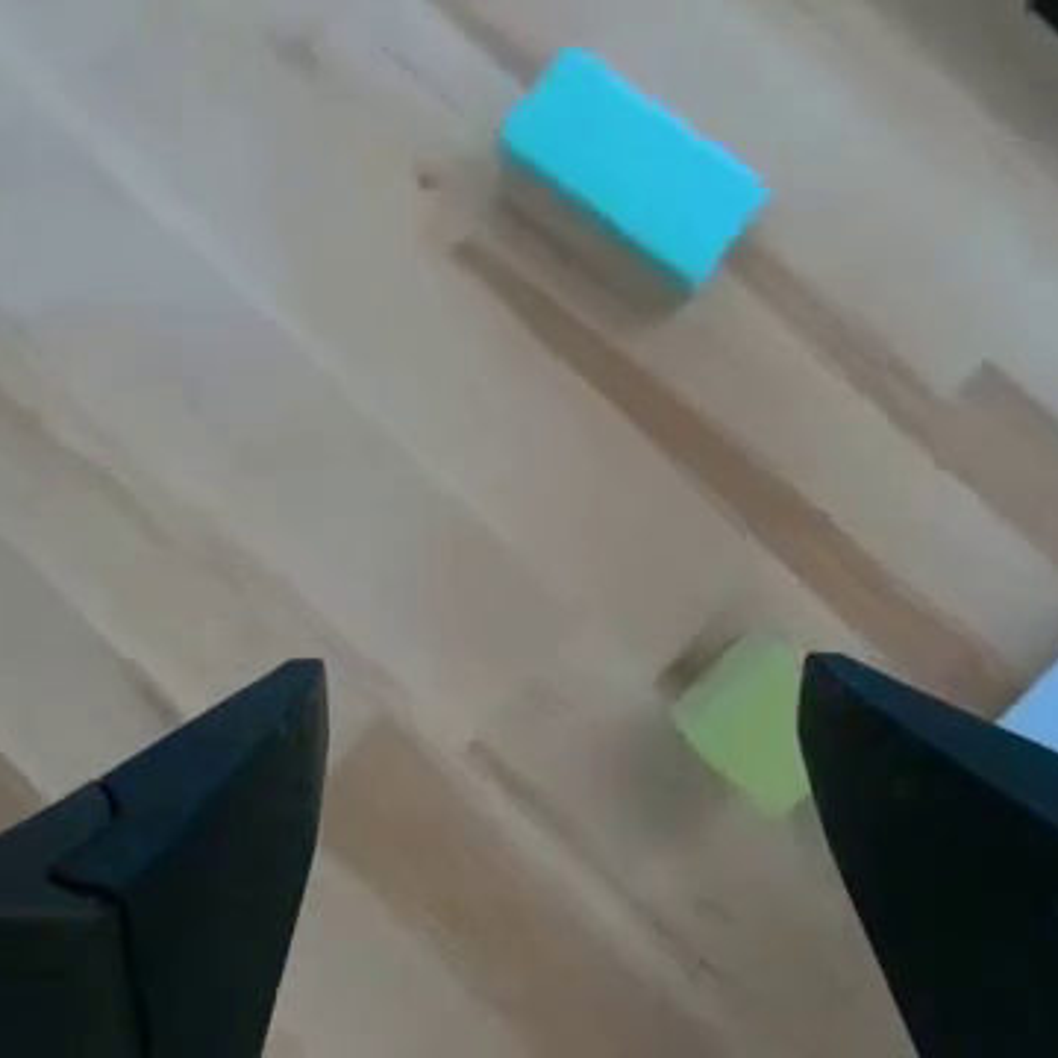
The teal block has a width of 3.0 cm.
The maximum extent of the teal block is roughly 6.0 cm.
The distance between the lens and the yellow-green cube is 21.2 cm.
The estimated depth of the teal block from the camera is 22.6 cm.
